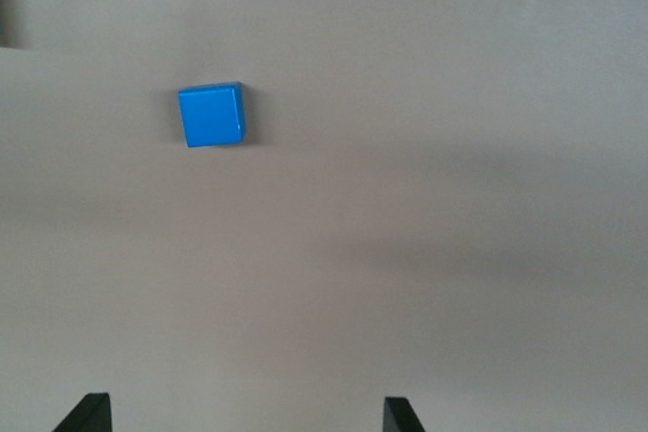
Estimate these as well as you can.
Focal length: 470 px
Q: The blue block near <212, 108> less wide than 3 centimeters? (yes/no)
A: no
